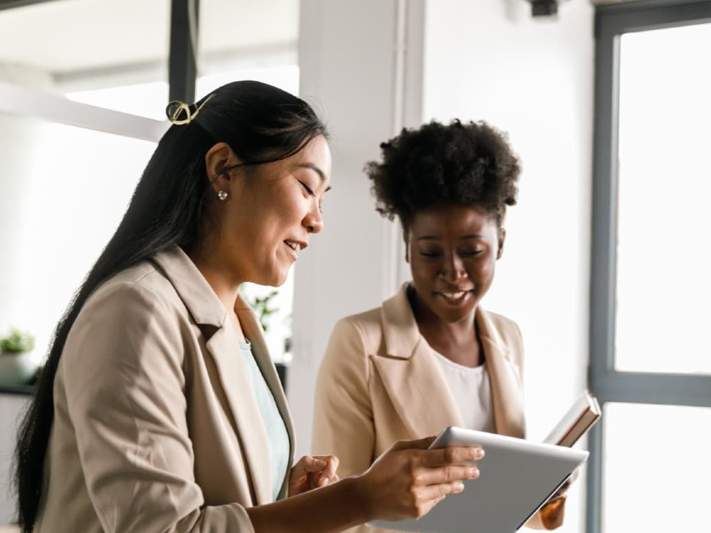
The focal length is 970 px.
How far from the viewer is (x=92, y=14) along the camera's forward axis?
4.68 m

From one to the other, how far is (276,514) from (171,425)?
178 mm

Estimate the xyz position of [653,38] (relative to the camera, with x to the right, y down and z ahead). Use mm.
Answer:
(1300, -999, 4212)

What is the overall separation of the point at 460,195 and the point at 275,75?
217 centimetres

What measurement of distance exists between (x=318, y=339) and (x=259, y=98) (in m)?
2.07

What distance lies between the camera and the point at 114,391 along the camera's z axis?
1151 mm

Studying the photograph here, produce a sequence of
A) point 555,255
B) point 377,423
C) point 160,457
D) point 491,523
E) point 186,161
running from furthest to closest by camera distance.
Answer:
point 555,255
point 377,423
point 491,523
point 186,161
point 160,457

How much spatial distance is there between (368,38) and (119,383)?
2.40 metres

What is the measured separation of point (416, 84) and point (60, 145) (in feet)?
7.33

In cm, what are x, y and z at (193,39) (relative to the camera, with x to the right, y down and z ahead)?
(-72, -101, 439)

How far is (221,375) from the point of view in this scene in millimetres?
1291

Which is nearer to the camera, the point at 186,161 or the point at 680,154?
the point at 186,161

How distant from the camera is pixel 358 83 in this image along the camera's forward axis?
336 cm

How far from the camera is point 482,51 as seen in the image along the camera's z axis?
3.50 m

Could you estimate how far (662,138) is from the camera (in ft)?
13.7

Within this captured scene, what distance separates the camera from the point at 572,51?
4.10 meters

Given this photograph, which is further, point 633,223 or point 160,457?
point 633,223

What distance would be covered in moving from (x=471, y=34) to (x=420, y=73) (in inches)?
14.9

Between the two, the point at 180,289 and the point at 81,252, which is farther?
the point at 81,252

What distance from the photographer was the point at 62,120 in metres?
2.77

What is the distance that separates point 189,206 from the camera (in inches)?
54.8

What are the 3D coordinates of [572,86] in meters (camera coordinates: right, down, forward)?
(0.92, -0.76, 4.11)

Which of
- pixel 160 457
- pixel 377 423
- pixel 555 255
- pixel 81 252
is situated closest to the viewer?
pixel 160 457
